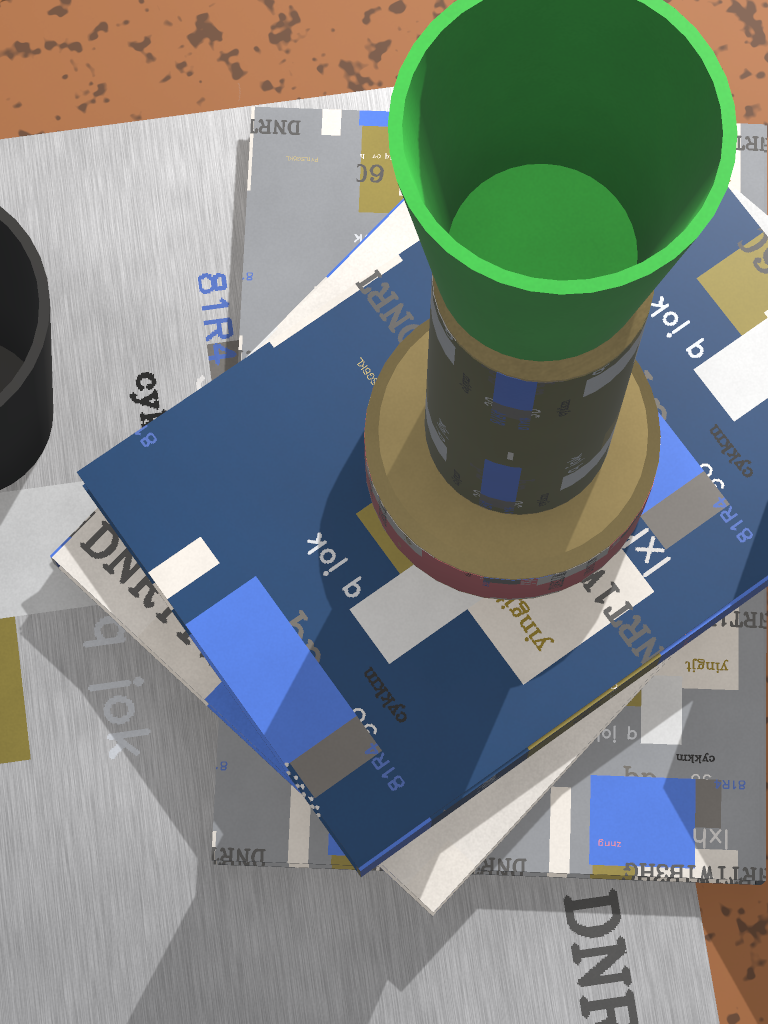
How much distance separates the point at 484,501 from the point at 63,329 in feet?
0.573

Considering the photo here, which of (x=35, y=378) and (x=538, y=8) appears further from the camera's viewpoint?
(x=35, y=378)

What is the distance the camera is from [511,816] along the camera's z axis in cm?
78.4

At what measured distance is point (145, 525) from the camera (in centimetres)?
78.9

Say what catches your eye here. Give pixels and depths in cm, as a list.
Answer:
- cup [558, 162]: 63.2 cm

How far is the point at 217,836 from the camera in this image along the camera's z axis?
0.794 m

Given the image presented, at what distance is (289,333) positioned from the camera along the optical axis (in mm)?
804

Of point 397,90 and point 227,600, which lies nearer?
point 397,90

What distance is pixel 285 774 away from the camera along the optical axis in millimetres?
787

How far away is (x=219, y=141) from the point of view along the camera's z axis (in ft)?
2.829

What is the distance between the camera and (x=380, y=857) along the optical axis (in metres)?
0.767

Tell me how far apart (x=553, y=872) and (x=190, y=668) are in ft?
0.406

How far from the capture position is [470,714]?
77.5 centimetres

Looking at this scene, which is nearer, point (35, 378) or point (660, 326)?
point (35, 378)

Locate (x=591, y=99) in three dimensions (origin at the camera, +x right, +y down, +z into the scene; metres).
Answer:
(0.047, -0.093, 0.603)

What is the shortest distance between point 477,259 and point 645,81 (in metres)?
0.068

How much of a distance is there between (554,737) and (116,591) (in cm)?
13.8

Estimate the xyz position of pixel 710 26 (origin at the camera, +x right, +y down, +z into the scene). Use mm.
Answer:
(107, -159, 873)
